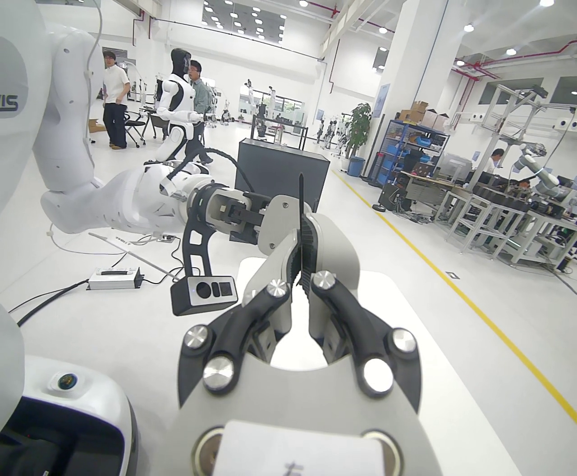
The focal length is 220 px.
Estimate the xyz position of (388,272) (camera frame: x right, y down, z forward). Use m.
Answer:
(0.935, 0.472, 2.228)

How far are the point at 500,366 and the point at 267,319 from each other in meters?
2.140

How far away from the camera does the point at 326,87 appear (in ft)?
20.128

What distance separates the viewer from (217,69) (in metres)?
5.649

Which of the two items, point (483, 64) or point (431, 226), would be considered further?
point (483, 64)

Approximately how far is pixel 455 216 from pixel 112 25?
842.8 cm

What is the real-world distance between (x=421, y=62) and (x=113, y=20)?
6836mm

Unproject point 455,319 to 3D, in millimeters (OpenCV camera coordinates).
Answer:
(1308, 782, 1768)

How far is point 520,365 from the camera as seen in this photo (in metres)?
1.422

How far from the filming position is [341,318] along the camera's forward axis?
0.251 feet

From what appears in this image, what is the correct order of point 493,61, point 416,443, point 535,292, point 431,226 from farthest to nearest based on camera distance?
point 493,61, point 431,226, point 535,292, point 416,443

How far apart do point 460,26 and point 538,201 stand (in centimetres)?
345.3

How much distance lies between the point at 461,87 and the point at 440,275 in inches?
231.35

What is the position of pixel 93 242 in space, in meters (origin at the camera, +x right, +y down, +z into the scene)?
(-1.638, 0.127, 1.581)

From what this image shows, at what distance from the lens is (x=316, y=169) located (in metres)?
1.787

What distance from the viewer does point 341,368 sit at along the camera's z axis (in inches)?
2.44

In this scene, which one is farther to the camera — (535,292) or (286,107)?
(286,107)

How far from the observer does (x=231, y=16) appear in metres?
5.231

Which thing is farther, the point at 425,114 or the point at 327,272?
the point at 425,114

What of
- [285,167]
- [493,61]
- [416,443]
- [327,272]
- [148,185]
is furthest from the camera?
[493,61]

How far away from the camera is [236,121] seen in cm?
584.1

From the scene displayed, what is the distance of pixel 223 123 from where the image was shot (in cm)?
568.2

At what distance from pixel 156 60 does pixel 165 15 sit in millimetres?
1081
